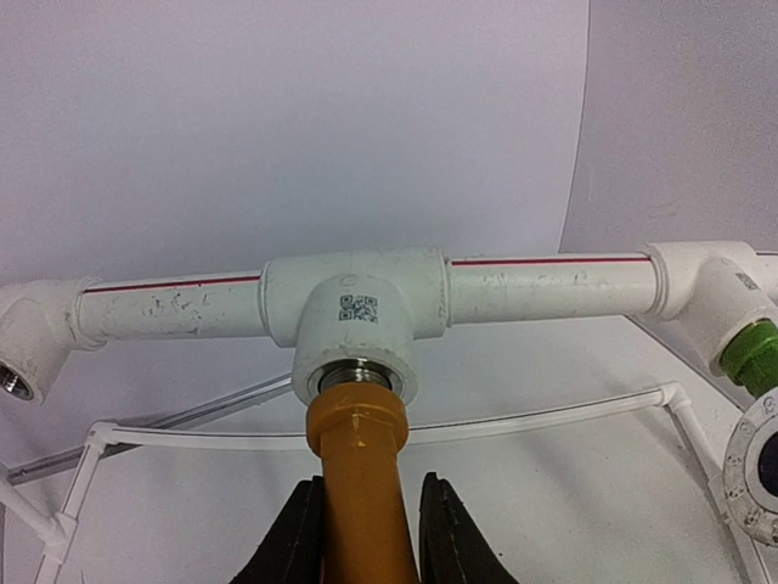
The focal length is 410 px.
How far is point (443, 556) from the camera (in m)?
0.062
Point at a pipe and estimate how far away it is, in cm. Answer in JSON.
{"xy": [563, 286], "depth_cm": 13.9}
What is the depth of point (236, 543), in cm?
40.7
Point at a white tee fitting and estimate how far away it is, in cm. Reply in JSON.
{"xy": [709, 286], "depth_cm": 12.7}
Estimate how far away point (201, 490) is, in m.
0.463
